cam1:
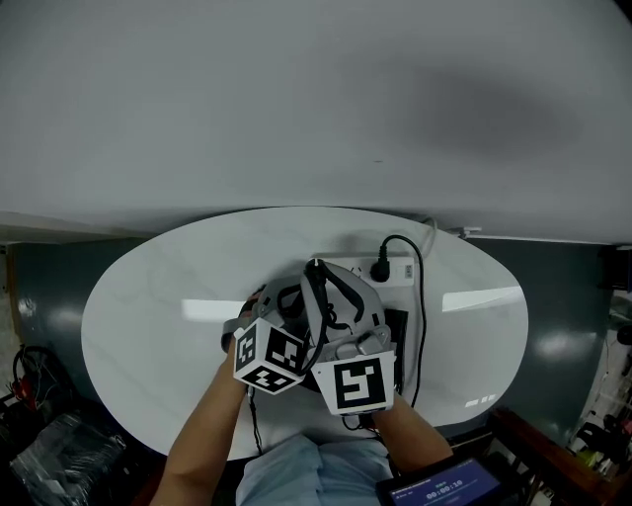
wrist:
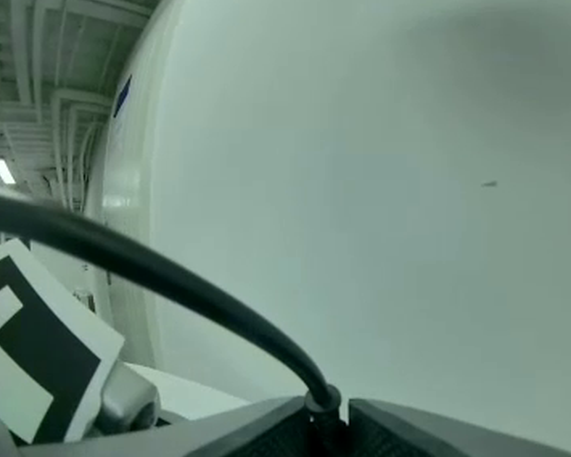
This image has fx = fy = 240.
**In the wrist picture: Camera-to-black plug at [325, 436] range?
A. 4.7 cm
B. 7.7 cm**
B

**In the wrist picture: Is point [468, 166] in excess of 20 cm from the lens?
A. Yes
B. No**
B

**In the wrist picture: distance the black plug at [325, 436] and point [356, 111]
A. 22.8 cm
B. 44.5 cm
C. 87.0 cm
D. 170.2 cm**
A

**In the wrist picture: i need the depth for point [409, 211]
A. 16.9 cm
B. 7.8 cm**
A

